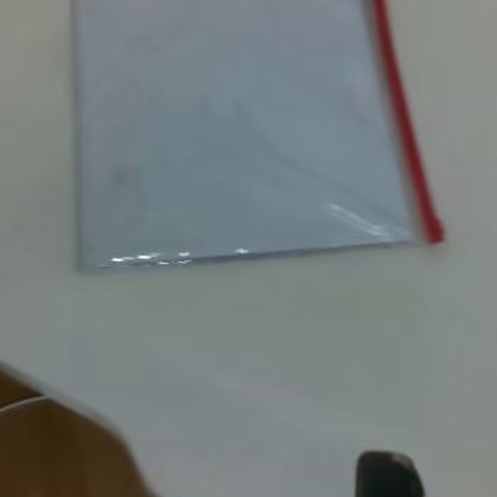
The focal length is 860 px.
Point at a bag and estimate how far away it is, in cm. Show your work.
Location: (223, 100)
Opposite edges: (74, 101), (403, 94)
Apparent size = √((403 - 74)² + (101 - 94)²) = 329 px
Actual size ≈ 23.4 cm
Distance from the camera = focal length · actual size / apparent size = 860 · 23.4 / 329 = 61.2 cm
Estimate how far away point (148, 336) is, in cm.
52.2
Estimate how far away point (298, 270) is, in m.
0.549
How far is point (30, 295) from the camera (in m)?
0.532
